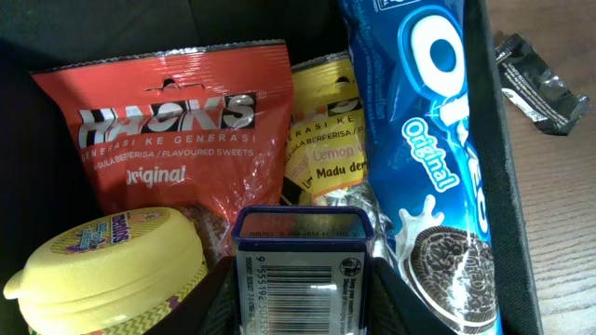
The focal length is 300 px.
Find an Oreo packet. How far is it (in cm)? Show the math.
Position in the image: (406, 35)
Endpoints: (369, 173), (478, 160)
Size in the image = √((478 - 369)² + (173 - 160)²) = 110 px
True size ≈ 4.2 cm
Depth = focal length × true size / size in the image = 300 × 4.2 / 110 = 11.5 cm
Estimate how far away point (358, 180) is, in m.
0.134
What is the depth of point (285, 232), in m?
0.078
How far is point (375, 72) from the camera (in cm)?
11.4
